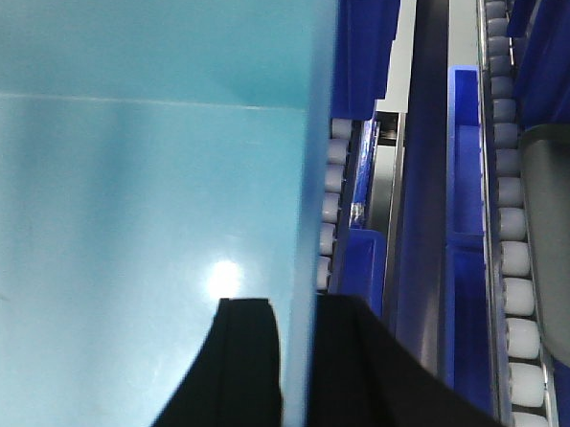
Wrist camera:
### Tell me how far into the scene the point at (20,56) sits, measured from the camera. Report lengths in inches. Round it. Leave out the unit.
10

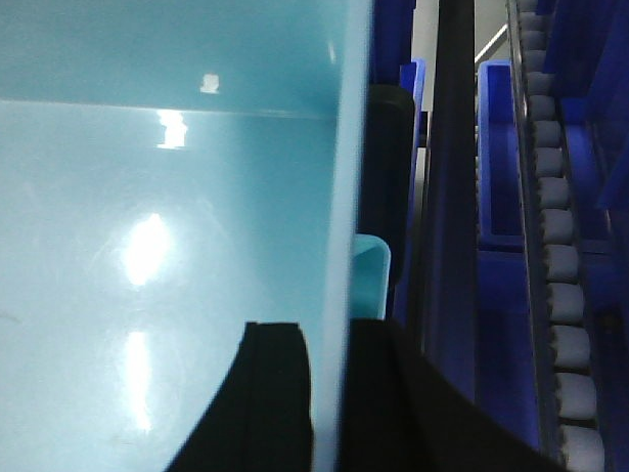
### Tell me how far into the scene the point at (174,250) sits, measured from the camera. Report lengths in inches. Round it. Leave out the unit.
8

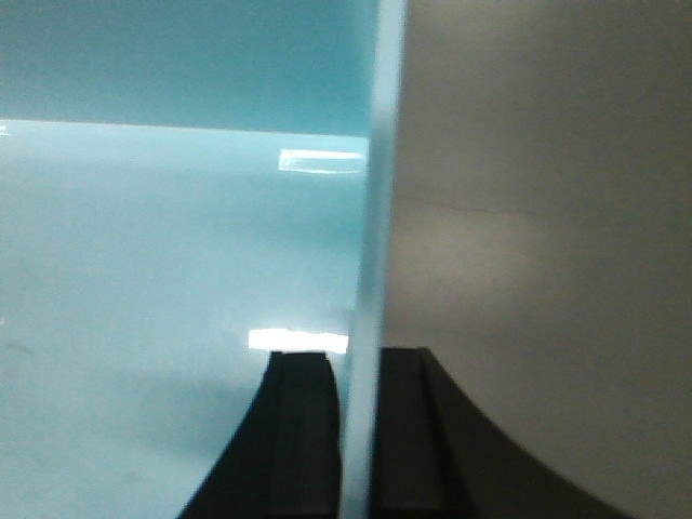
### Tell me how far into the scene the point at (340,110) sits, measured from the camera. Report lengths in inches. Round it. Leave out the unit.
7

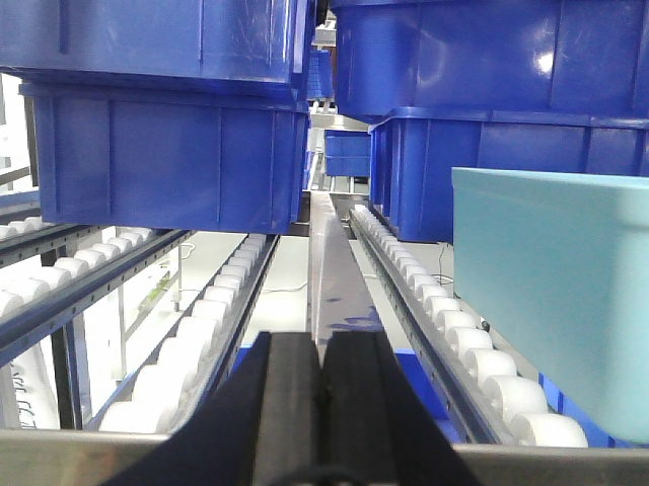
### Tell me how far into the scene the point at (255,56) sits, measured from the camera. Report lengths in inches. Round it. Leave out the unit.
20

